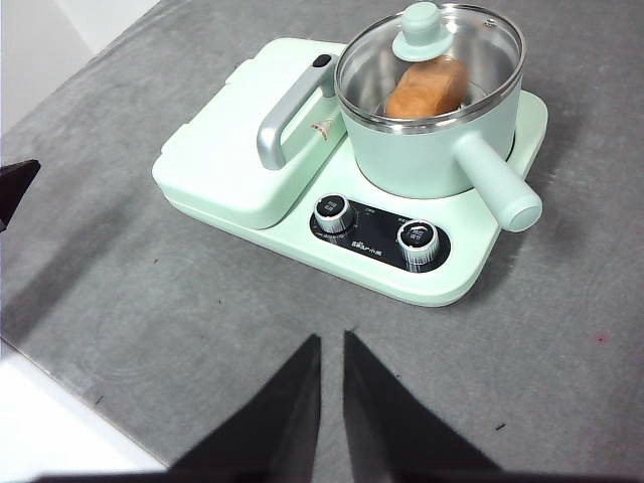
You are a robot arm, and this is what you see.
1. Determine whether the orange-brown potato is located at a distance greater than 20 centimetres from the camera. Write "N/A" for anything that's not in the picture.
yes
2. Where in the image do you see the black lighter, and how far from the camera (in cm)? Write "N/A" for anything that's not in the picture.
N/A
3. Where in the image do you see any lid, and how far from the camera (in cm)? Write "N/A" for anything that's not in the picture.
[430, 62], 38.2 centimetres
